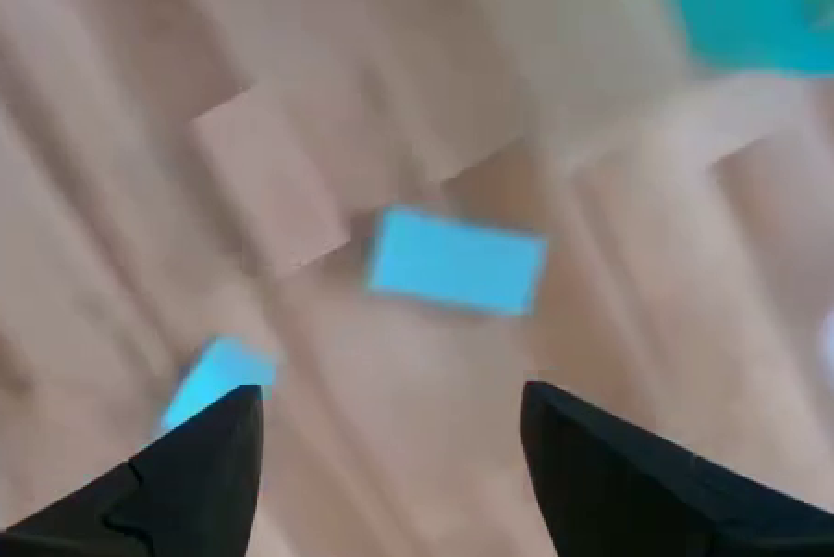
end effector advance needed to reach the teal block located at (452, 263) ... 0.121 meters
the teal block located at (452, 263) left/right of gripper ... right
